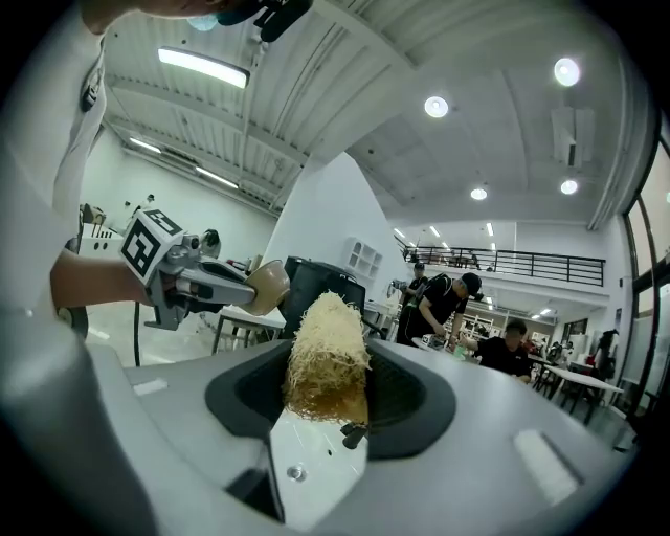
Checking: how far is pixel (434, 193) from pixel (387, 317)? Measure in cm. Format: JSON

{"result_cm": 549}

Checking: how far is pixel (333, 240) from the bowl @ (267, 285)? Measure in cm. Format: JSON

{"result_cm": 292}

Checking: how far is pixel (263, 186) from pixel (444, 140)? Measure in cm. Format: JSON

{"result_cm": 541}

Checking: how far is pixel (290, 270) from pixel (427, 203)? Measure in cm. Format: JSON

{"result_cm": 688}

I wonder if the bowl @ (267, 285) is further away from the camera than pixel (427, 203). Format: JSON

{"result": false}

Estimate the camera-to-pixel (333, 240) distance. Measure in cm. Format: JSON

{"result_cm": 311}

